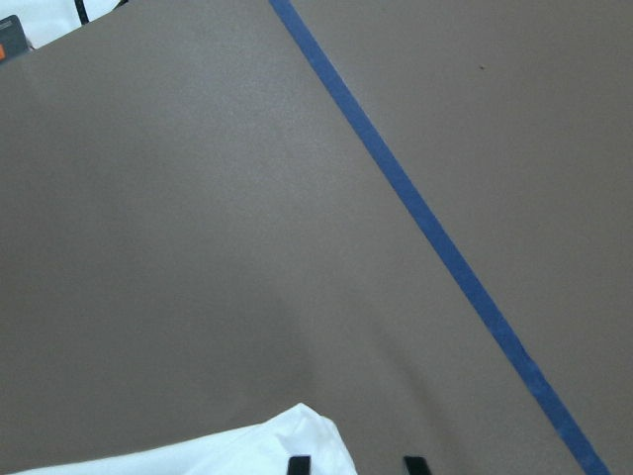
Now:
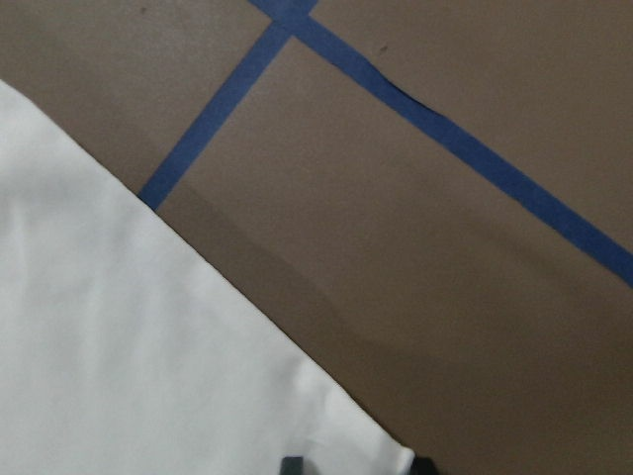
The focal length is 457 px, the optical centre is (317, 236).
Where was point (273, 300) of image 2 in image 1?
out of view
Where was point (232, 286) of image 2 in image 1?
out of view
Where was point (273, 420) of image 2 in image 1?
out of view
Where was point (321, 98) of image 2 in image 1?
out of view
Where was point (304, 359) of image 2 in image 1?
out of view
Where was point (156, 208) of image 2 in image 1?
out of view
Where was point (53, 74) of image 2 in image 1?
out of view
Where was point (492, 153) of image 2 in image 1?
out of view
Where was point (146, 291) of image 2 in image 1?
out of view
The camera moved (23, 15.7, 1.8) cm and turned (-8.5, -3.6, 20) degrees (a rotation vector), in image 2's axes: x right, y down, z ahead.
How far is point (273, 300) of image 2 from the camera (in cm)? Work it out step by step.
Same point in image 1: out of view, so can't triangulate
Depth ~ 17.6 cm
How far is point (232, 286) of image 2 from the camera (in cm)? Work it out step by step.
Same point in image 1: out of view, so can't triangulate
Depth ~ 17.7 cm
